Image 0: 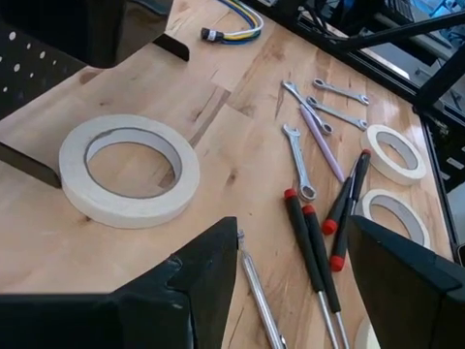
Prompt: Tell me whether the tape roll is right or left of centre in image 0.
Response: Left.

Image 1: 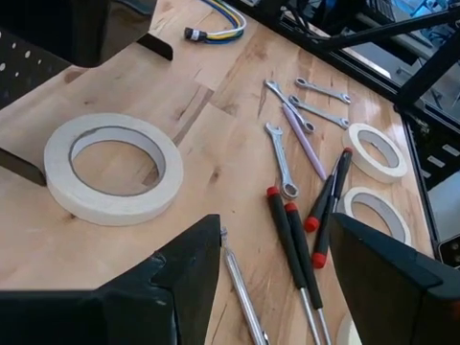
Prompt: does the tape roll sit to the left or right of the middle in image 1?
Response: Left.

